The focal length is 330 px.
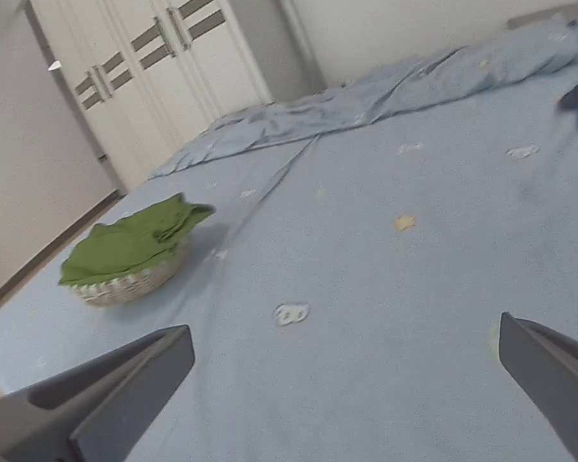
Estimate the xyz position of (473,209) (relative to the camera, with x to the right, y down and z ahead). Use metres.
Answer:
(0.246, -0.022, 0.403)

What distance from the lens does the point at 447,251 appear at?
0.374 m

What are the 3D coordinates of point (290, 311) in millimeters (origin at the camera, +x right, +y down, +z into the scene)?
(1, 101, 421)

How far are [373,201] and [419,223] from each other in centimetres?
11.3

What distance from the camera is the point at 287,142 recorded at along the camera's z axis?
100.6cm

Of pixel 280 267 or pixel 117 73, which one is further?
pixel 117 73

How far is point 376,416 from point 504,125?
1.821 ft

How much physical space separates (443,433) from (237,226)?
1.729ft

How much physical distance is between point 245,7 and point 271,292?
1.537 m

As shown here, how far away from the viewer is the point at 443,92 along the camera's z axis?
734 mm

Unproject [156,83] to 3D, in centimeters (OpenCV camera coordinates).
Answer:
(-81.4, -84.1, 179.5)

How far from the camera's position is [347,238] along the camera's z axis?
0.489m

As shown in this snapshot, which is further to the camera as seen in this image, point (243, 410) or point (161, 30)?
point (161, 30)

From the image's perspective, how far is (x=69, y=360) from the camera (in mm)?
535

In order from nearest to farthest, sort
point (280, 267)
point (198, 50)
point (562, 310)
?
1. point (562, 310)
2. point (280, 267)
3. point (198, 50)

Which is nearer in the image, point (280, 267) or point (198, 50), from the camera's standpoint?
point (280, 267)

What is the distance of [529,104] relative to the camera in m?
0.536

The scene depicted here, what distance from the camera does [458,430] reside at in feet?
0.728

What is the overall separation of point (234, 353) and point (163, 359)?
0.344 metres

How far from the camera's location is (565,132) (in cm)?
41.5

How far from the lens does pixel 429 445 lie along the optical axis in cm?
22.5

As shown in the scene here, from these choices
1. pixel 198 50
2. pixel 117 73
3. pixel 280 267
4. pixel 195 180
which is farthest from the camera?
pixel 117 73

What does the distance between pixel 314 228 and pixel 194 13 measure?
4.803ft
